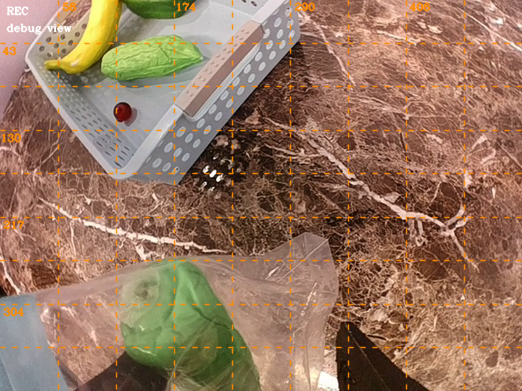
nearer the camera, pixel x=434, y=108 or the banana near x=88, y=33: pixel x=434, y=108
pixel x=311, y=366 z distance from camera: 19.5 centimetres
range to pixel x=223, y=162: 24.5 centimetres
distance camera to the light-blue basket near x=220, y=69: 16.7 centimetres
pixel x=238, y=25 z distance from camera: 26.3 centimetres
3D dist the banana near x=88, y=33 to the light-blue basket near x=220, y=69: 21.7 centimetres
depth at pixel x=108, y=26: 25.2 centimetres
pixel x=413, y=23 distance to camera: 22.2 centimetres
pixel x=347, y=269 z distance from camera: 20.6 centimetres
